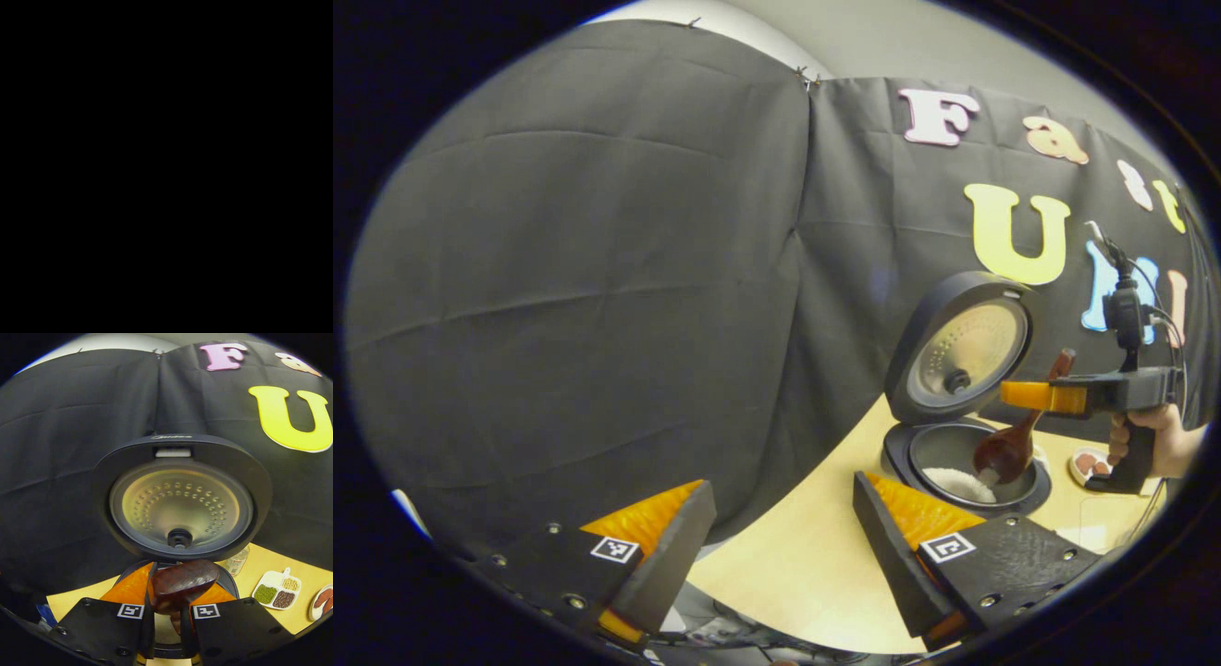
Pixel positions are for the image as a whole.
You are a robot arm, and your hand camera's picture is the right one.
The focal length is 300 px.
Operator: Which is nearest the camera out of the surface at 808,380 and the surface at 884,485?
Robot: the surface at 884,485
Operator: distance camera the dark rice cooker at pixel 930,458
Robot: approximately 41.0 centimeters
Operator: Could you figure out which of the surface at 571,174 and the dark wooden spoon at pixel 1008,449 is farther away?
Robot: the surface at 571,174
Operator: Distance from camera: which is greater, the surface at 711,470 or the surface at 616,175?
Robot: the surface at 711,470
Operator: How far is the surface at 553,323 from where the picture was taken?
Robot: approximately 45.9 centimeters
Operator: What's the z-distance of the surface at 780,447 from the camera?
Robot: approximately 109.3 centimeters
Operator: How far from the dark rice cooker at pixel 930,458 is the dark wooden spoon at pixel 1008,449?
Robot: approximately 21.8 centimeters
